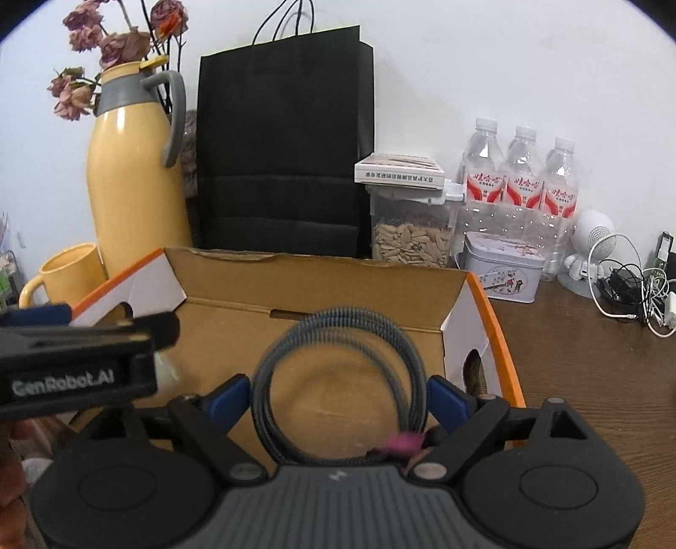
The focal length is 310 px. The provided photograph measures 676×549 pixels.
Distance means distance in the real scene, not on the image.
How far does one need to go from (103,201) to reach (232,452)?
1.300ft

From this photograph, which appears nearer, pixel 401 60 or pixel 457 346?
pixel 457 346

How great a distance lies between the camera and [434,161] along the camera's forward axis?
450 mm

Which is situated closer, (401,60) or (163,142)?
(163,142)

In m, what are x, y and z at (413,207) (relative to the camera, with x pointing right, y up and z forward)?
(0.090, 0.082, 0.366)

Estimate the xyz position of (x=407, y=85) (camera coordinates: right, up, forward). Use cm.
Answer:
(10.5, 29.1, 41.1)

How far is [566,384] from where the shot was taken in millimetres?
226

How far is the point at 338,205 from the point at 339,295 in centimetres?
14.5

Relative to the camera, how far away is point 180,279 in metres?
0.336

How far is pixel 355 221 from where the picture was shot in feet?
1.318

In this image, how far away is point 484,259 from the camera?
1.169 ft

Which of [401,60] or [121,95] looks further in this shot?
[401,60]

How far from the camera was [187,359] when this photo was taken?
10.28 inches

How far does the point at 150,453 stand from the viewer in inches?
2.00

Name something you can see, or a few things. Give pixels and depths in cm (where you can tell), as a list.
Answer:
- coiled grey braided cable (338, 380)
- brown wooden table (584, 359): 25.6 cm

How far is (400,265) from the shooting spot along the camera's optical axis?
27.9cm

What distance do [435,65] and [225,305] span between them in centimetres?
45.0
